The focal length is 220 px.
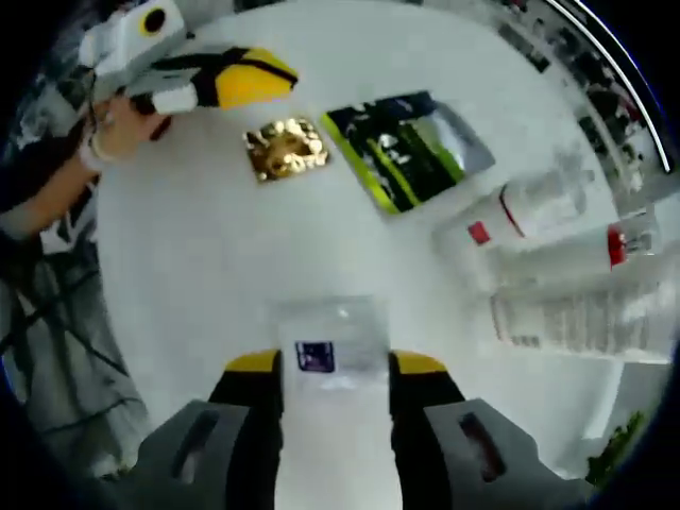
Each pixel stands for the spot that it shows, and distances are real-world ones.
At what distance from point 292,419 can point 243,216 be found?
16.5 centimetres

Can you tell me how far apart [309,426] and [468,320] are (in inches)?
6.28

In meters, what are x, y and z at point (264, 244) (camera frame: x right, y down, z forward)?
(-0.054, -0.007, 0.159)

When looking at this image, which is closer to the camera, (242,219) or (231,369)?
(231,369)

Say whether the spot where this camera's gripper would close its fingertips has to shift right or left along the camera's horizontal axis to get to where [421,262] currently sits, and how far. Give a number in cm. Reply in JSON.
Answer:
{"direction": "right", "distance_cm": 5.4}

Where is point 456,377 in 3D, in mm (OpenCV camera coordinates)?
(105, 110, 159)

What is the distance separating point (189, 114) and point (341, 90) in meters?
0.171

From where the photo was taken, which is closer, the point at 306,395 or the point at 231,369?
the point at 231,369

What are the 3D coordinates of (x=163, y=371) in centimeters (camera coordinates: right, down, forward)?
(-15.0, 10.1, 13.0)

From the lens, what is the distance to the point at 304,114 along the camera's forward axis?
0.184 metres

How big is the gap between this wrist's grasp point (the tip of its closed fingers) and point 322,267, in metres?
0.061

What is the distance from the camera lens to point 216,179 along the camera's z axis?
165 millimetres

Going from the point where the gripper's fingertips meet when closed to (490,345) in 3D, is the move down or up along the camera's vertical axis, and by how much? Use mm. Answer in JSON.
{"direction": "down", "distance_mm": 34}

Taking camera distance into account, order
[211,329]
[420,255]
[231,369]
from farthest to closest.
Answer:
[420,255] → [211,329] → [231,369]

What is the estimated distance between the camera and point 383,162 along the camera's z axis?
17.7 centimetres

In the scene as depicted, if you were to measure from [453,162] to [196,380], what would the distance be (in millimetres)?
299

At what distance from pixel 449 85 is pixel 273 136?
0.253 m

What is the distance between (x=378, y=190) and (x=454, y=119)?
0.146 m

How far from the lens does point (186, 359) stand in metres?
0.137

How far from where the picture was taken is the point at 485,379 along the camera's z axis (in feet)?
0.539

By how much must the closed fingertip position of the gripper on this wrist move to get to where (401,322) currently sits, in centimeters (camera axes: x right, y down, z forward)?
(3.6, -0.4, 3.3)

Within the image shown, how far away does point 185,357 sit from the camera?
13.7cm

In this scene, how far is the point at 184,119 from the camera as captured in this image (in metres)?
0.173

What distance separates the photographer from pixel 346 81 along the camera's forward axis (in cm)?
19.8

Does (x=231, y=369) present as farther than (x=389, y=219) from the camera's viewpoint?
No

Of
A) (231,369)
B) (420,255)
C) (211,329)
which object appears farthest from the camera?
(420,255)

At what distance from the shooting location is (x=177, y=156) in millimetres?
165
